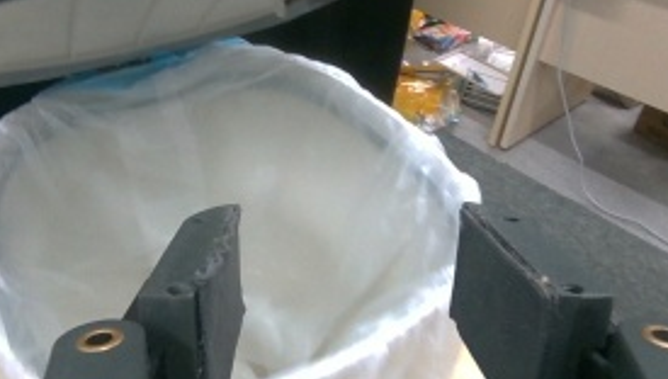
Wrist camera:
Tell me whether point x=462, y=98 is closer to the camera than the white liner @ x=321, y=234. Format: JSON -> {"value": false}
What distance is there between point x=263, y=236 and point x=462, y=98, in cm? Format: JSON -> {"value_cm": 170.6}
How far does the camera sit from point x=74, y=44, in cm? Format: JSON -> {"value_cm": 22.5}
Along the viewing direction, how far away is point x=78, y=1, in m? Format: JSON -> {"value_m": 0.189}
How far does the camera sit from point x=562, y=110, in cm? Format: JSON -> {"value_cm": 186.3}
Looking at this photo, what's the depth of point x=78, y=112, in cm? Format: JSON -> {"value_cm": 26.1}
